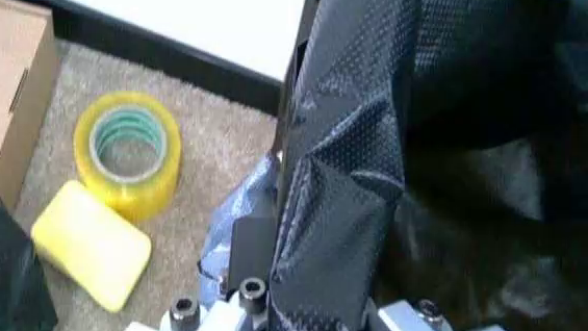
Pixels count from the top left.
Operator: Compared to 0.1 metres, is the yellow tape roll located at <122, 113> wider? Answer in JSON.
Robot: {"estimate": true}
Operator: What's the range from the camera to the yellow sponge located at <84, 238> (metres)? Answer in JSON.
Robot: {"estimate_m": 0.362}
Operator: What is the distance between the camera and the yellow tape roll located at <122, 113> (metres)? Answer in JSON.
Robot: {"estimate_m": 0.423}
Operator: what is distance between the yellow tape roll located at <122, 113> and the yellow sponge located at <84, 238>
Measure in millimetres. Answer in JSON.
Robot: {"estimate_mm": 130}
